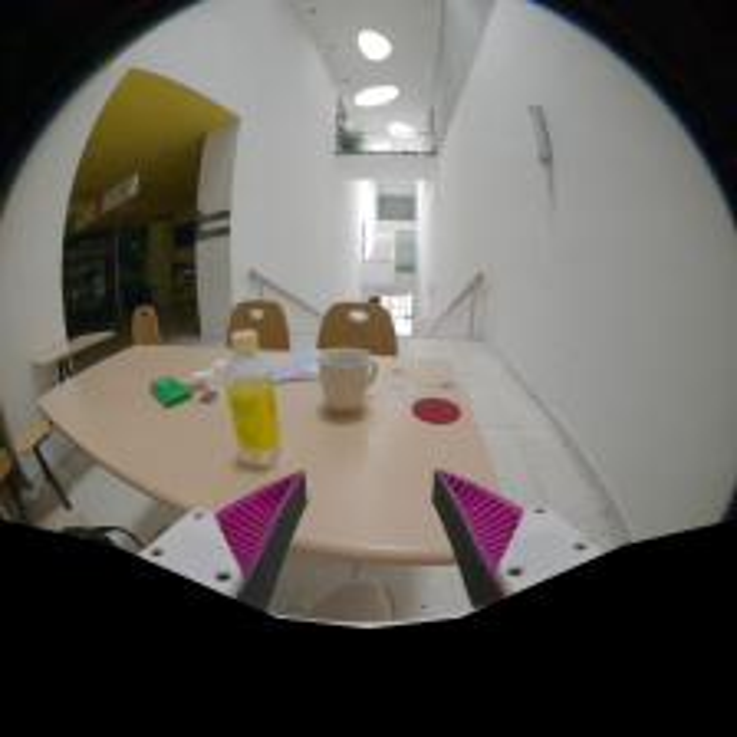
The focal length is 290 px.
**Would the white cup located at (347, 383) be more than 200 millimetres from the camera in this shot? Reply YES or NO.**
YES

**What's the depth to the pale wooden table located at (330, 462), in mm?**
375 millimetres

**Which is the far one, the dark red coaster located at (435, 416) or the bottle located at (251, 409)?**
the dark red coaster

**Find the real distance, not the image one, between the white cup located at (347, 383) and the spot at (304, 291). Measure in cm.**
539.5 centimetres

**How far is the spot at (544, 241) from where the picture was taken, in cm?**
189.1 centimetres

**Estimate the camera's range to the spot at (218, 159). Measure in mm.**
2638 millimetres

